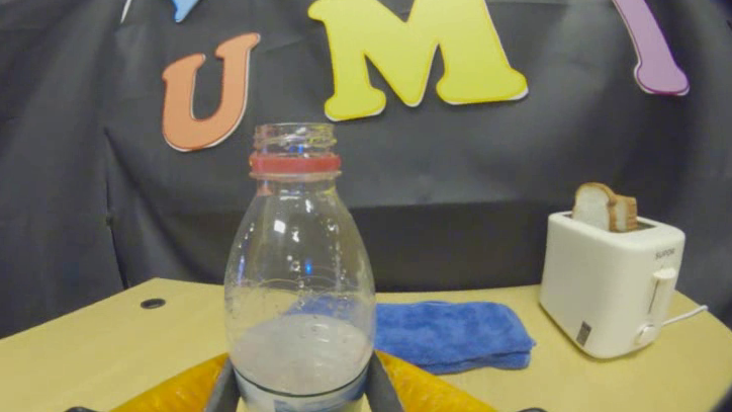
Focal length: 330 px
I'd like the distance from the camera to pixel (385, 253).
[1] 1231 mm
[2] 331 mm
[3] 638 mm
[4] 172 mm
3
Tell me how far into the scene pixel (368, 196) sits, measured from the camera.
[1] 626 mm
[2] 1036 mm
1
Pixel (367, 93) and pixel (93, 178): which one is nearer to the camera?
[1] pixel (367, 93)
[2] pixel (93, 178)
1
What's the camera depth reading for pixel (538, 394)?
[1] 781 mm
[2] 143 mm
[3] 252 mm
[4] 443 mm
3
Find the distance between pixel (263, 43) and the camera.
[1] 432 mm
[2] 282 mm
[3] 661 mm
3
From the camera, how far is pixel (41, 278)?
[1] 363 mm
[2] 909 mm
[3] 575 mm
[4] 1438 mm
3
